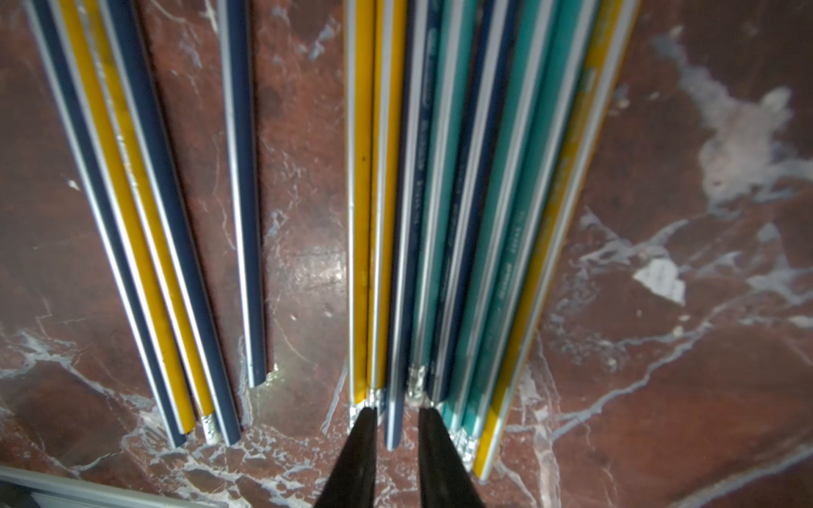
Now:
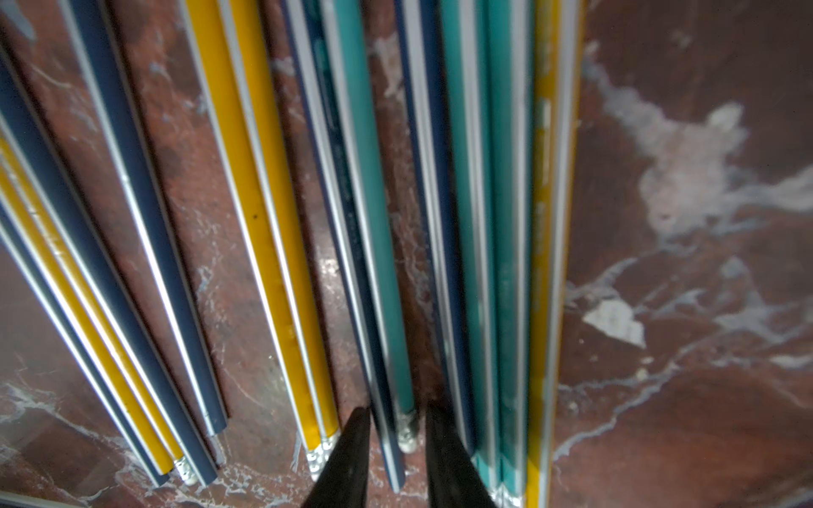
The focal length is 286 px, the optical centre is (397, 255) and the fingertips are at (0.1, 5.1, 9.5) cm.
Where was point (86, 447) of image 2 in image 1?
[95, 407]
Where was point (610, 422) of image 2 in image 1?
[644, 379]
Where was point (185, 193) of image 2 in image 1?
[277, 135]
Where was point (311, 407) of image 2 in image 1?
[366, 359]
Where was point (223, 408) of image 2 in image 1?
[265, 361]
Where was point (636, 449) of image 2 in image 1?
[662, 407]
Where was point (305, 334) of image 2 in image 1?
[379, 282]
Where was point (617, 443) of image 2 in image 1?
[647, 400]
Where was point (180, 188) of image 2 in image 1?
[273, 129]
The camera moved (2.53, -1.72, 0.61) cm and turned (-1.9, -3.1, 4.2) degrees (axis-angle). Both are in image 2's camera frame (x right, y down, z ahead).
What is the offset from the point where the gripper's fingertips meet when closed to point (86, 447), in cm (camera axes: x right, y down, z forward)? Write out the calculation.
Match in image 1: (95, 407)
Lens distortion: small
Corrected for the turn = (95, 407) rotated by (1.9, 3.1, -4.2) degrees = (141, 407)
Parallax in x = 141 - 86 = 55 px
Pixels from centre = 141 - 397 = -256 px
Depth = (focal length * move right - pixels from centre * move ahead) / parallax = (286 * 2.53 - (-256) * 0.61) / 55 = (723.58 - (-156.16)) / 55 = 879.74 / 55 = 16.0 cm
Right of the camera ~ -17.5 cm
Down from the camera ~ 10.1 cm
Offset = (right, down, depth) - fingertips = (-17.5, 10.1, 16.0) - (0.1, 5.1, 9.5) = (-17.6, 5.0, 6.5) cm
Between the fingers? no
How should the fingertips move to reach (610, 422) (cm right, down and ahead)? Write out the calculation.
Match in image 1: (644, 379)
Lens distortion: small
Corrected for the turn = (644, 379) rotated by (1.9, 3.1, -4.2) degrees = (677, 354)
Parallax in y = 354 - 422 = -68 px
Pixels from centre = 354 - 255 = 99 px
Depth = (focal length * move down - pixels from centre * move ahead) / parallax = (286 * (-1.72) - 99 * 0.61) / (-68) = (-491.92 - 60.39) / (-68) = -552.31 / (-68) = 8.1 cm
Right of the camera ~ 6.1 cm
Down from the camera ~ 4.4 cm
Offset = (right, down, depth) - fingertips = (6.1, 4.4, 8.1) - (0.1, 5.1, 9.5) = (6.0, -0.7, -1.4) cm
Between the fingers? no
